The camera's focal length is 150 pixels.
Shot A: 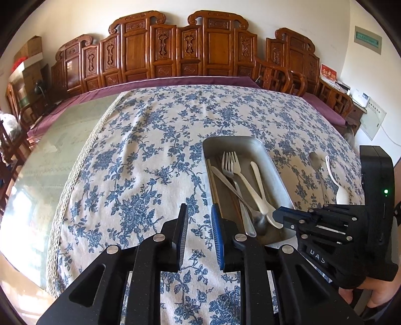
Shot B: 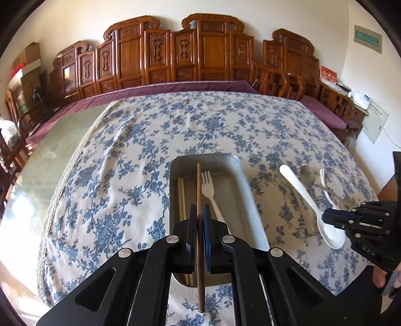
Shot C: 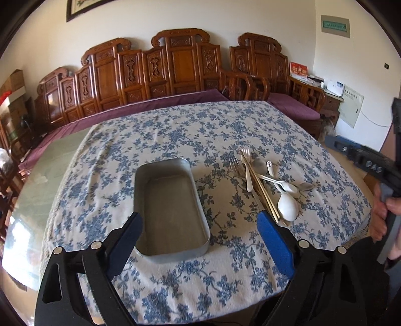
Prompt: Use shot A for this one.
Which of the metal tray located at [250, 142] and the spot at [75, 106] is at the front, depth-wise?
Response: The metal tray located at [250, 142].

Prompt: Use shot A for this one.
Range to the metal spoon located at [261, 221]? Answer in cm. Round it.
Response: Approximately 23 centimeters.

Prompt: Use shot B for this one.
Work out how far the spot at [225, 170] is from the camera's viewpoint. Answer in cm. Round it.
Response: Approximately 30 centimeters.

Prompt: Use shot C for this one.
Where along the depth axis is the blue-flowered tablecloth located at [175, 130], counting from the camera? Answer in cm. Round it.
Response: Approximately 55 centimeters.

